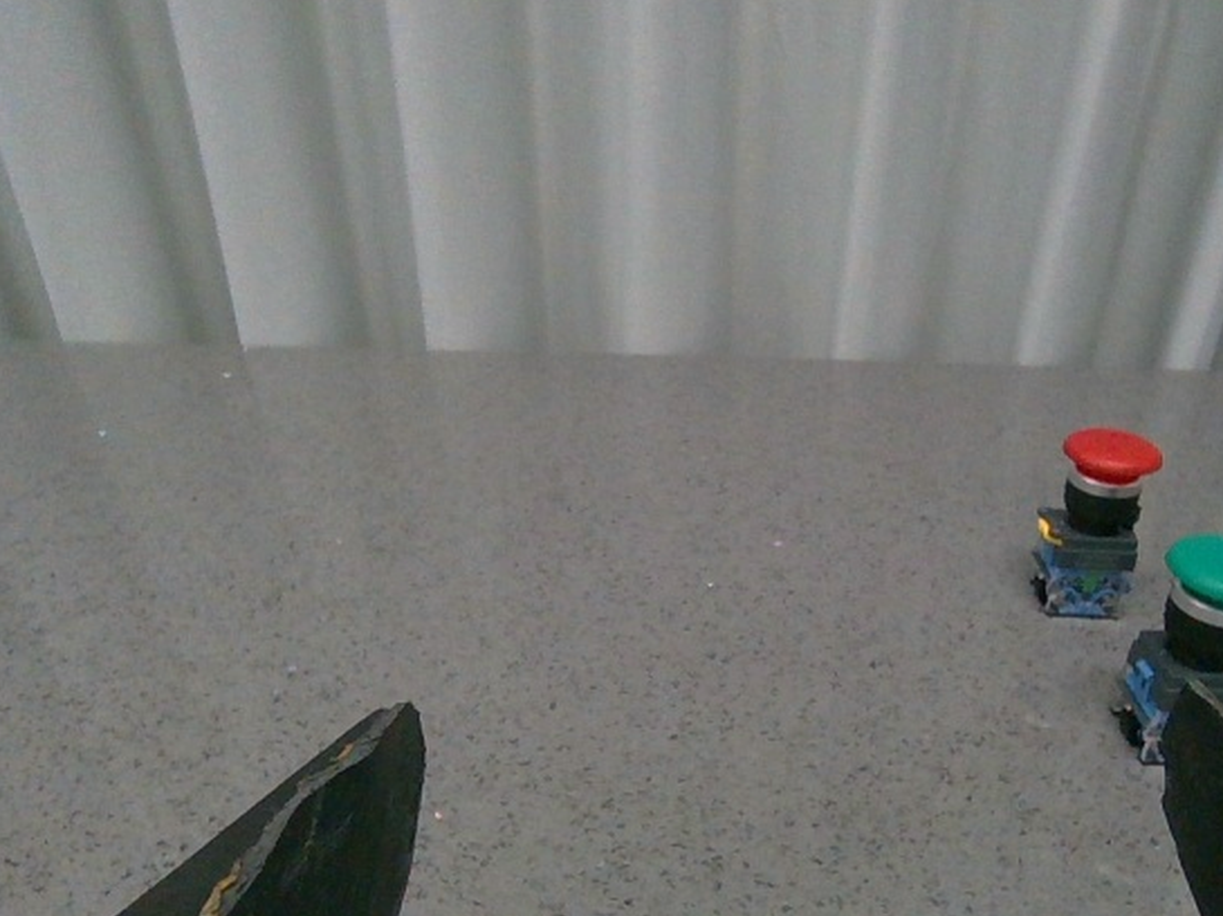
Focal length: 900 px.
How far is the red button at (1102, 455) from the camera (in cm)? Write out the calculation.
True size ≈ 3.5 cm
Edge pixels: (1069, 455), (1161, 455)
Size in the image = 1161 - 1069 = 92 px
Depth = focal length * true size / size in the image = 900 * 3.5 / 92 = 34.2 cm
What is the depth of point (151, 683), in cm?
33.7
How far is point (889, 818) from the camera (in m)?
0.284
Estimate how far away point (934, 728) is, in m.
0.322
